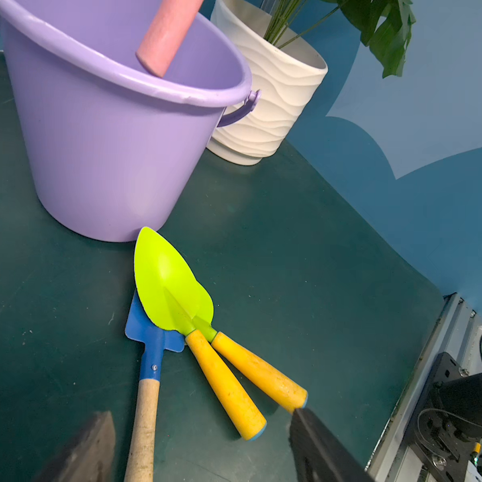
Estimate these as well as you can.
If you push the pink handle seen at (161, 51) toward the centre of the photo, on which side of it are you, right or left?
[a] right
[b] left
Answer: [b] left
Someone directly in front of the camera, looking back at it, wants to face the pink handle. Should they turn left or right?
[a] right
[b] left
Answer: [a] right
